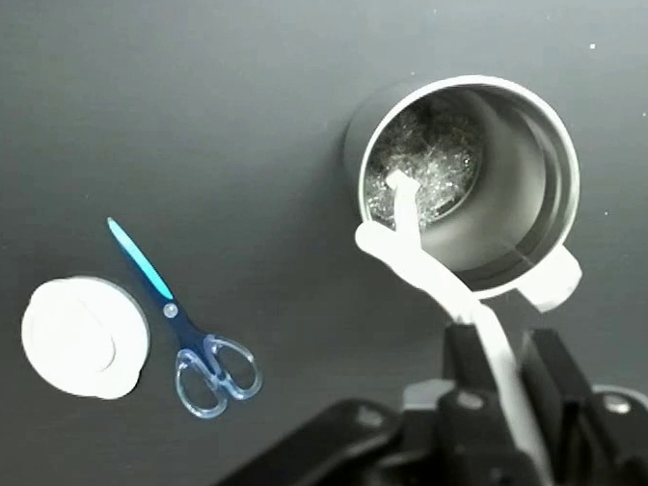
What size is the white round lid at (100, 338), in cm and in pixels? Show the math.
Physical size ≈ 8.7 cm
Opposite edges: (21, 328), (147, 344)
Size in the image = √((147 − 21)² + (344 − 328)²) = 127 px
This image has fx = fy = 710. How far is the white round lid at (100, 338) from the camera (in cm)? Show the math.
Depth = focal length × physical size / size in the image = 710 × 8.7 / 127 = 48.6 cm
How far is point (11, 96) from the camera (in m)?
0.47
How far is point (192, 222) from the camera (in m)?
0.49
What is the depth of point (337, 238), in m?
0.50
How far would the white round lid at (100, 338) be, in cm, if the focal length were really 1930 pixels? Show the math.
Depth = focal length × physical size / size in the image = 1930 × 8.7 / 127 = 132.2 cm
